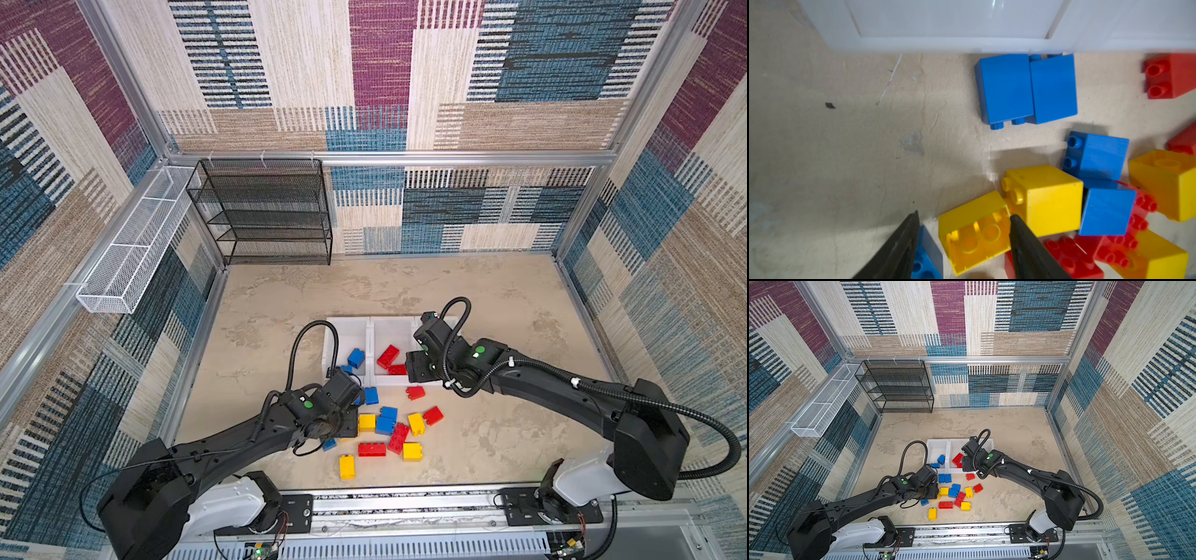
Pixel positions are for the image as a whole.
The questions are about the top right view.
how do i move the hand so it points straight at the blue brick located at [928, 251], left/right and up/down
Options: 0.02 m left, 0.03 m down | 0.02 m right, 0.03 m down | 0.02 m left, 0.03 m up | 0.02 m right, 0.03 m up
0.02 m left, 0.03 m down
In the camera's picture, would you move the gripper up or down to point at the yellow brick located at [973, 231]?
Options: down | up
down
